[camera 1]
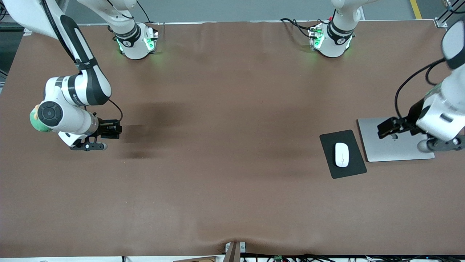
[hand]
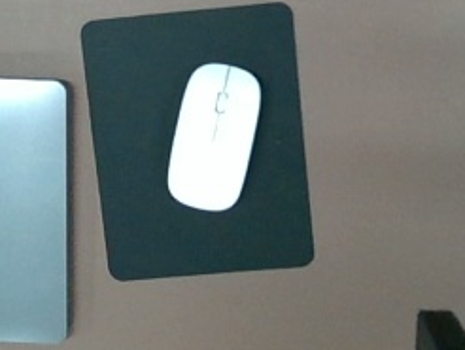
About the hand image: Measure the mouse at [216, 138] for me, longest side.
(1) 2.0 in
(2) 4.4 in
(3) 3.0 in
2

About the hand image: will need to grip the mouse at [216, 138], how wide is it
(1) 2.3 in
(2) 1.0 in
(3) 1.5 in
1

